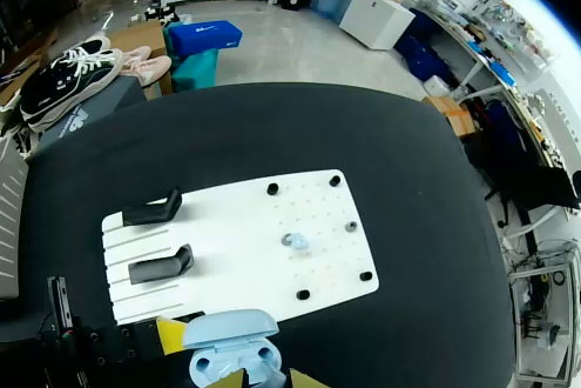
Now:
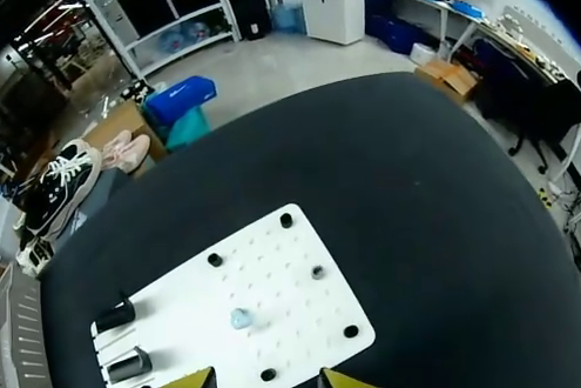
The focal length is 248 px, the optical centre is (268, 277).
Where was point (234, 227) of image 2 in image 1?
[286, 169]
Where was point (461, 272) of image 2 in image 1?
[435, 263]
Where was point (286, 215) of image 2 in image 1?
[336, 177]
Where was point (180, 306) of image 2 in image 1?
[228, 219]
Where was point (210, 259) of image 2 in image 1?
[270, 186]
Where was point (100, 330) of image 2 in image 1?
[123, 224]
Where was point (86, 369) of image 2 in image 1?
[79, 269]
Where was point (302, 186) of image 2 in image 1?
[344, 160]
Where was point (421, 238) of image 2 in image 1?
[416, 230]
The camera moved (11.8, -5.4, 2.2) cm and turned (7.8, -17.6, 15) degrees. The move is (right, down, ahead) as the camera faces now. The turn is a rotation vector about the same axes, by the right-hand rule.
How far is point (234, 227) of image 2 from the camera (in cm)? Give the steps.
Same point in image 1: (286, 169)
Lens distortion: too large to triangulate
Estimated depth ≈ 26.3 cm
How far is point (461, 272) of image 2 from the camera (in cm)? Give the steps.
Same point in image 1: (435, 263)
Lens distortion: too large to triangulate
Estimated depth ≈ 20.2 cm
